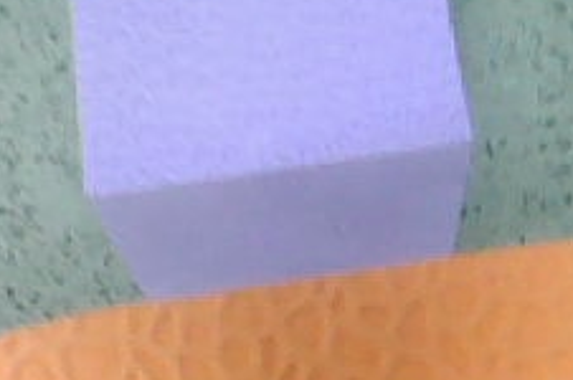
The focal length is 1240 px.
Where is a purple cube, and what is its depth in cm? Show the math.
Location: (280, 133)
Endpoints: (79, 92), (453, 35)
Size in the image = √((453 − 79)² + (92 − 35)²) = 378 px
Real size ≈ 6.0 cm
Depth = focal length × real size / size in the image = 1240 × 6.0 / 378 = 19.7 cm
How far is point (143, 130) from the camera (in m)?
0.195
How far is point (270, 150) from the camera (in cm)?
19.3
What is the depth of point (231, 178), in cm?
19.2
